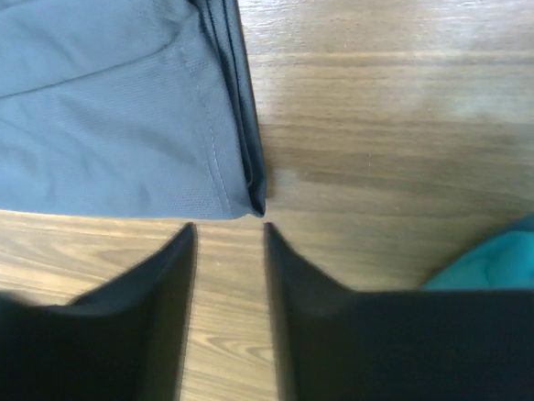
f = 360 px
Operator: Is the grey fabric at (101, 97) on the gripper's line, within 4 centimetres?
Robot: No
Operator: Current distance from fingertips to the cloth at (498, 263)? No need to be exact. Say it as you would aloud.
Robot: Eleven centimetres
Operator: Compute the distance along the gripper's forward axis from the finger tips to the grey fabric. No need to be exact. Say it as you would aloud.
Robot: Seven centimetres
